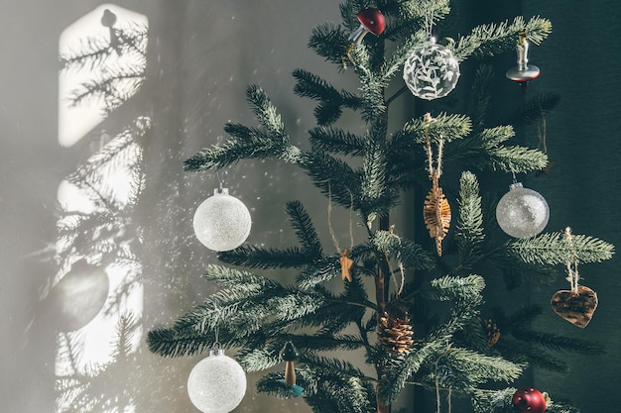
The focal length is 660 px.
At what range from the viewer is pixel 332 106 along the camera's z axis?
139 centimetres

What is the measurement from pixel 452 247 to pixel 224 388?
0.54 m

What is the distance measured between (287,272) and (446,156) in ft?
1.77

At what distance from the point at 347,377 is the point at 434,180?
41 cm

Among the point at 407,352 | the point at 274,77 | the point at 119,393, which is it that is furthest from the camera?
the point at 274,77

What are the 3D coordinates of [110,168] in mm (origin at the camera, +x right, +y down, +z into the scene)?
(-418, -79, 1382)

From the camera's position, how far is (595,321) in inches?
61.7

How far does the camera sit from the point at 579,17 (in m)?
1.62

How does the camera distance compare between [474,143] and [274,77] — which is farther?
[274,77]

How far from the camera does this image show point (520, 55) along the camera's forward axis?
1.25 metres

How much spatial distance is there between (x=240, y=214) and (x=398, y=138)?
0.32m

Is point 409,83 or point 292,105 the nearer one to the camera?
point 409,83

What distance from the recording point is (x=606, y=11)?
1.60m

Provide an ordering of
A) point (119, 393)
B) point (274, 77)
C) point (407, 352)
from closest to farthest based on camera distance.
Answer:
point (407, 352)
point (119, 393)
point (274, 77)

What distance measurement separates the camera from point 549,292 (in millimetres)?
1599

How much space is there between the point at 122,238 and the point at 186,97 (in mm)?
355

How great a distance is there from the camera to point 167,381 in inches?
57.1

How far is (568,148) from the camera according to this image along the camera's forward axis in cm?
162

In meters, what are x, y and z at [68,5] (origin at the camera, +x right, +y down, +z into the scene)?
(-0.48, -0.40, 1.32)

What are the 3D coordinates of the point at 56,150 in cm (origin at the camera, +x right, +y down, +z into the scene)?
(-50, -11, 130)

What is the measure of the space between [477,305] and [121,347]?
2.43 feet

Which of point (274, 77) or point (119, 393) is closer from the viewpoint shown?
point (119, 393)

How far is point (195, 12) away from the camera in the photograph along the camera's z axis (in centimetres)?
154
